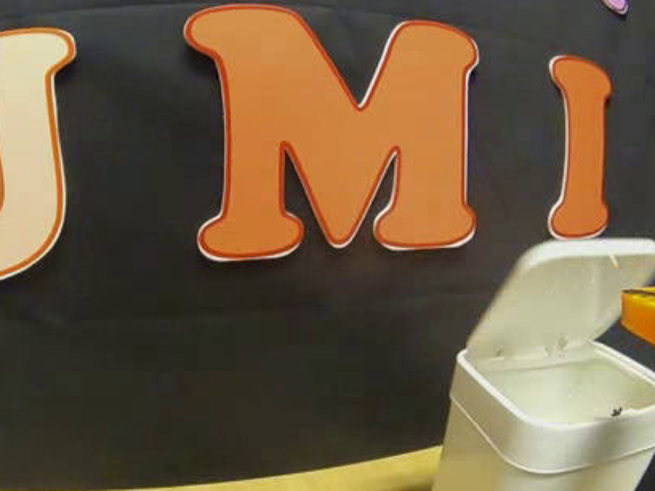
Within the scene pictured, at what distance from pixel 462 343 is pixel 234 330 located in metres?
0.321

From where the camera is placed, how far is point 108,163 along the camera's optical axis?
1.462 feet

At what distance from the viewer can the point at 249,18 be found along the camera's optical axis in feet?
1.569

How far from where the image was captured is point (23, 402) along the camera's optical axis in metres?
0.447

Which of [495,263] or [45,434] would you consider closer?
[45,434]

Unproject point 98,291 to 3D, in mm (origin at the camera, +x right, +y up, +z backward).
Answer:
(-222, -51, -461)

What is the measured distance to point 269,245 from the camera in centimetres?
51.7

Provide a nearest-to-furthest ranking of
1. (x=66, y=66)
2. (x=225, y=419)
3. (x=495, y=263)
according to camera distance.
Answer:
(x=66, y=66) → (x=225, y=419) → (x=495, y=263)

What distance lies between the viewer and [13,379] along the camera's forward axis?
43.9cm

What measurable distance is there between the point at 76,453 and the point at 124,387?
4.44 inches

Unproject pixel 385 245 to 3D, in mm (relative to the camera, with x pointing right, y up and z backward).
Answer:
(65, 1, -570)

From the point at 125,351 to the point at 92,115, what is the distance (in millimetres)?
272

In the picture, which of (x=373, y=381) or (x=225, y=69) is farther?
(x=373, y=381)

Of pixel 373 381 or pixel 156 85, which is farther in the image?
pixel 373 381

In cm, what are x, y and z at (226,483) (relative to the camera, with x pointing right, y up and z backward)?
(-9.7, -32.5, -56.0)

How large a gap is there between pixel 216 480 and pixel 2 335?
0.325m

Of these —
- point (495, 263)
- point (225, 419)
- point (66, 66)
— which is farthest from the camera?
point (495, 263)

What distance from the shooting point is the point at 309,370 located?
567 millimetres

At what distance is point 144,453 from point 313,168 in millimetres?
397

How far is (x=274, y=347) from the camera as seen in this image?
1.781ft

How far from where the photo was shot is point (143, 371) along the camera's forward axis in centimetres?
49.2

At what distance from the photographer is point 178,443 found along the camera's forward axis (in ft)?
1.718

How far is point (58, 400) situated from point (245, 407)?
20.9 centimetres
